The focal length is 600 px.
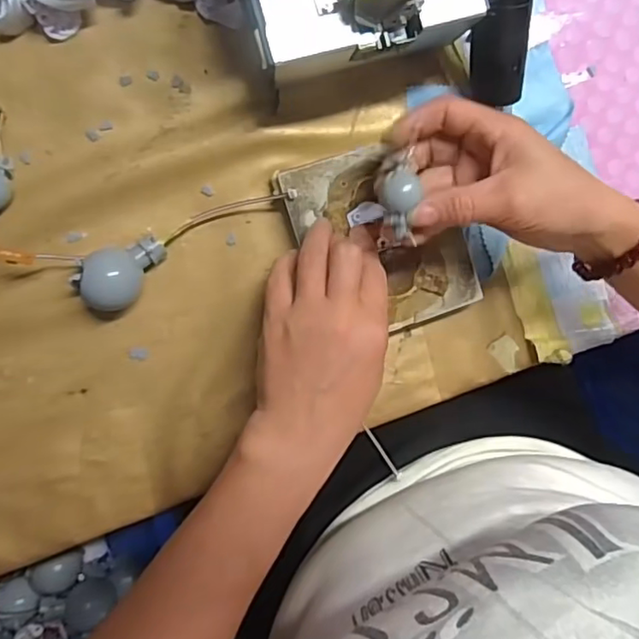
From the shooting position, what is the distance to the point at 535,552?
234 millimetres

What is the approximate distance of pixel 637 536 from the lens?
0.22 m

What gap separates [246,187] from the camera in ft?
1.26

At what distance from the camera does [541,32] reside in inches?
15.23

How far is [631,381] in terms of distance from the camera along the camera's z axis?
0.98 m

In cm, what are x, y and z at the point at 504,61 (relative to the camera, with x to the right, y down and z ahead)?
(11.3, -15.7, 33.4)

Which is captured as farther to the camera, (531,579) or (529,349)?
(529,349)

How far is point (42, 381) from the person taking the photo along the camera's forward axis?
401mm

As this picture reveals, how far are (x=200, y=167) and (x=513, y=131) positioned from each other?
7.67 inches

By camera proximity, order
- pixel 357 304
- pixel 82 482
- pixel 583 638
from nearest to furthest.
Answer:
pixel 583 638 → pixel 357 304 → pixel 82 482

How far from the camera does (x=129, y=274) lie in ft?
1.21

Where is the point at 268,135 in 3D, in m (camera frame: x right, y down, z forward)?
(-0.032, -0.120, 0.373)

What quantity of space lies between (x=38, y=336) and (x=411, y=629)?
0.28m

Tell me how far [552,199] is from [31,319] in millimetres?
316

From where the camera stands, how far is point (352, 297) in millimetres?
312

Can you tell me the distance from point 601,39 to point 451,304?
0.22 metres

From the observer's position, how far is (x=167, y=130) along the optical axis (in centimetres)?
37.2

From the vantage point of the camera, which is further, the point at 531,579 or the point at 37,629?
the point at 37,629

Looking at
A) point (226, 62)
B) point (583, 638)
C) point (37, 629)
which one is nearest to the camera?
point (583, 638)

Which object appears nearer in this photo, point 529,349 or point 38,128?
point 38,128

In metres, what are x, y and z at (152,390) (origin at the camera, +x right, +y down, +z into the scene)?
(-0.104, 0.040, 0.404)

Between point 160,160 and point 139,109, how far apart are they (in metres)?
0.04

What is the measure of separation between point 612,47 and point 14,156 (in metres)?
0.41
